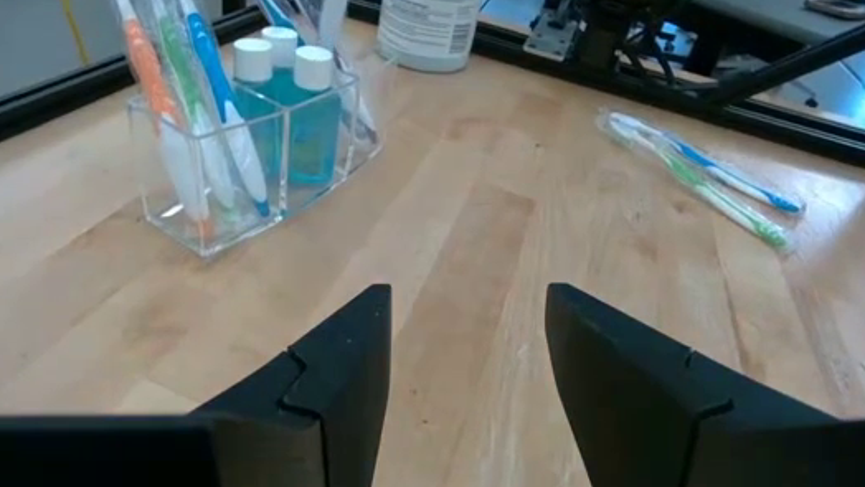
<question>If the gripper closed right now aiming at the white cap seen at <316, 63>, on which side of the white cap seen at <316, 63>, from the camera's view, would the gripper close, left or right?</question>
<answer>right</answer>
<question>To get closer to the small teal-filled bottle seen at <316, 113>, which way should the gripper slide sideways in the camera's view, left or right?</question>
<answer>left</answer>
